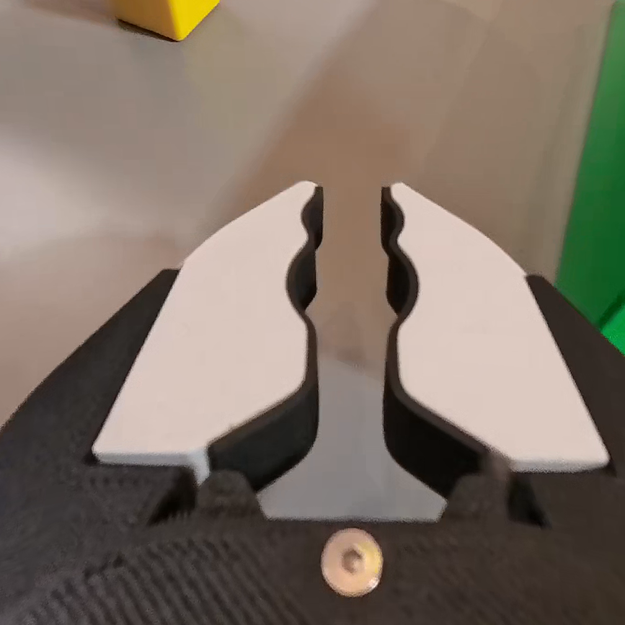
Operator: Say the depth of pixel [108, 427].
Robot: roughly 0.074 meters
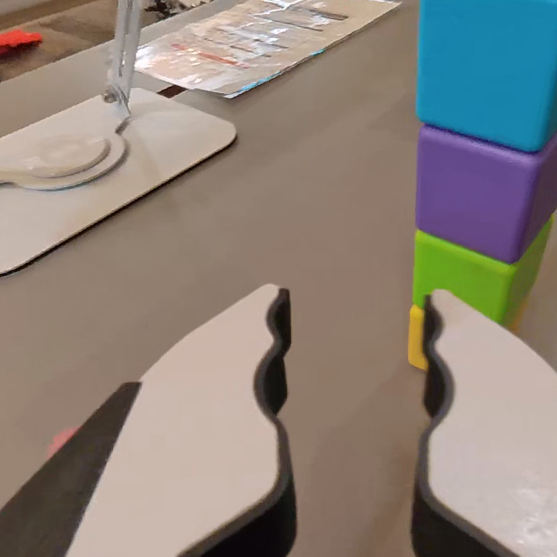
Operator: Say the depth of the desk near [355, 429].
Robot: roughly 0.223 meters
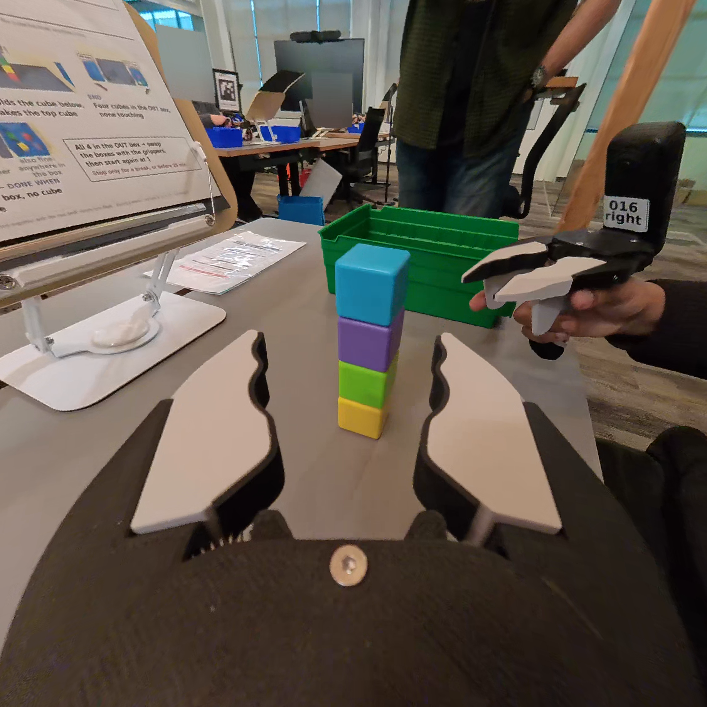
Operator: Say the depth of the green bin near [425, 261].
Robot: roughly 0.422 meters
